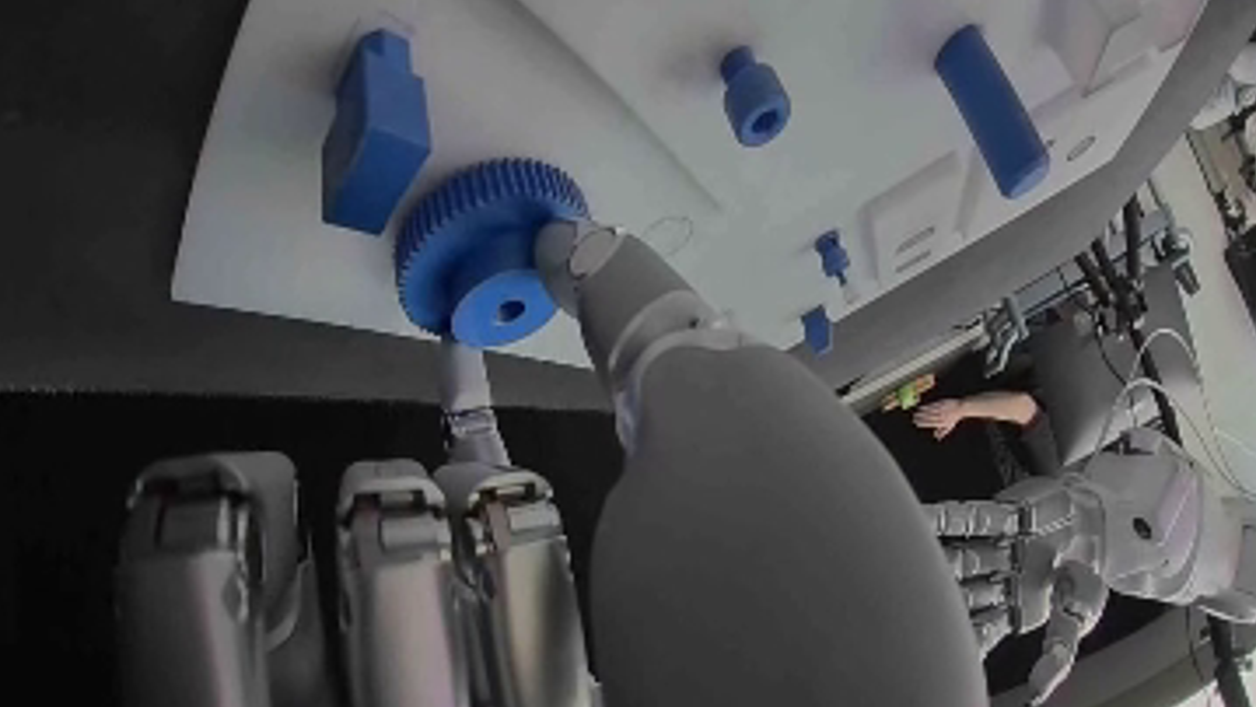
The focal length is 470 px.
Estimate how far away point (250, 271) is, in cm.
10.5
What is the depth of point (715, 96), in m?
0.094
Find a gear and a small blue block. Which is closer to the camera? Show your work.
Gear: pixel (495, 246), depth: about 12.4 cm
Small blue block: pixel (369, 124), depth: about 6.1 cm
Depths: 6.1 < 12.4
Closer: small blue block
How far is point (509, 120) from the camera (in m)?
0.100
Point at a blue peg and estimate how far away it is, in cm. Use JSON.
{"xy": [757, 99], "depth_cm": 8.1}
